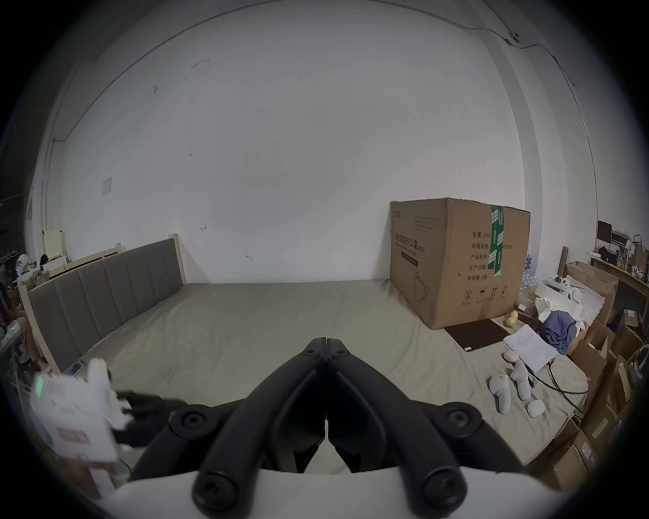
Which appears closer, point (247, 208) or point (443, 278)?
point (443, 278)

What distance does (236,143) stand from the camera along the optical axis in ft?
3.363

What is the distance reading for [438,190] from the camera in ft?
3.561

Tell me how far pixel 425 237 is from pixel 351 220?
52.8 cm

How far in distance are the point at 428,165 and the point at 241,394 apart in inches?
58.23

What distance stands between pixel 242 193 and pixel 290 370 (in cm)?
125.2

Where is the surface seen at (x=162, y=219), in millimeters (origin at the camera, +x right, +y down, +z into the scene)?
(-1271, -319, 1142)

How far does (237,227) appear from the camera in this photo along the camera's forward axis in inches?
46.06

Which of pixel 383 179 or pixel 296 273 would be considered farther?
pixel 296 273

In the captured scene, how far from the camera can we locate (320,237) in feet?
3.900

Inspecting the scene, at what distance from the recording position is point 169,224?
1.153 meters

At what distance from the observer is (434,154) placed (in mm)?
1024

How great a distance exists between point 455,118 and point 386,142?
0.639 meters

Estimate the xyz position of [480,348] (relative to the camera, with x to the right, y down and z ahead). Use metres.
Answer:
(0.552, 0.314, 0.484)

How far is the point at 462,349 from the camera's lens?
509 millimetres

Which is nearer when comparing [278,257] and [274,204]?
[274,204]

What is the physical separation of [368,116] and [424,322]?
1.212m

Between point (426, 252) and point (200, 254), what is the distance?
4.615 ft

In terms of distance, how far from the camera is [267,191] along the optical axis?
1114 mm

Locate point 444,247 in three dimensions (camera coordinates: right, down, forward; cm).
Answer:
(41.5, -4.2, 58.3)

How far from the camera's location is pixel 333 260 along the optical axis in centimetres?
122.4
